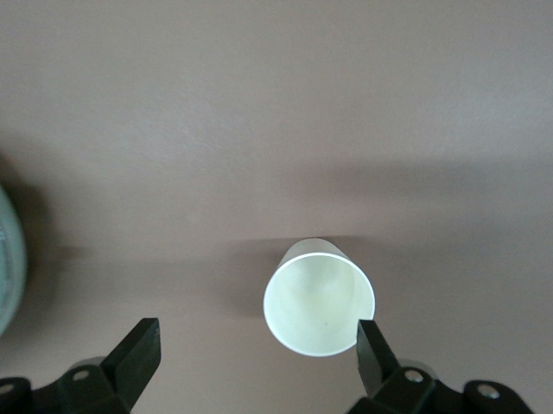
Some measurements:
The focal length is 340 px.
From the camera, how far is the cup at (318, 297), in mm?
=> 303 millimeters
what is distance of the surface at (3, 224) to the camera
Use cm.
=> 27.2 centimeters
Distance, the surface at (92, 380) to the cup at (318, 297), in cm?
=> 22.3 centimeters
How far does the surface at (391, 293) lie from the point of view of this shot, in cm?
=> 31.1 centimeters
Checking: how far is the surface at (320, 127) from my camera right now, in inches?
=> 11.4 inches
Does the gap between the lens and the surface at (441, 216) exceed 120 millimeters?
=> yes
